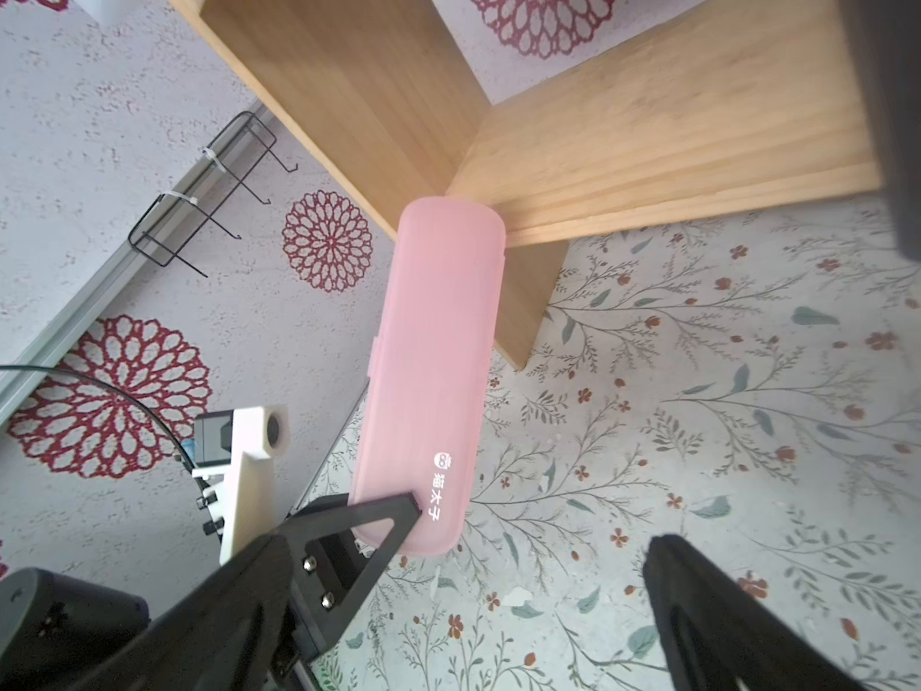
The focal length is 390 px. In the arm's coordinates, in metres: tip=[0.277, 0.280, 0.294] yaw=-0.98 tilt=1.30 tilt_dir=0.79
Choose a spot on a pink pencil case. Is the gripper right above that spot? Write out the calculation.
Pink pencil case: pixel (432, 344)
Spot straight below the gripper: (708, 677)
Gap right in the picture ≈ -0.071 m
Gap up in the picture ≈ 0.150 m
Picture right, in the arm's axes = (cos(yaw), sin(yaw)) = (cos(-0.98), sin(-0.98)) = (0.557, -0.830)
Picture up, in the arm's axes = (-sin(yaw), cos(yaw)) = (0.830, 0.557)
Move = gap right × picture right + gap up × picture up = -0.071 × (0.557, -0.830) + 0.150 × (0.830, 0.557) = (0.085, 0.142) m
Goal = tip + move = (0.277, 0.280) + (0.085, 0.142) = (0.362, 0.422) m
Distance to move = √(0.085² + 0.142²) = 0.165 m
Lined up (within 0.02 m)? 0.165 ≥ 0.02, so no
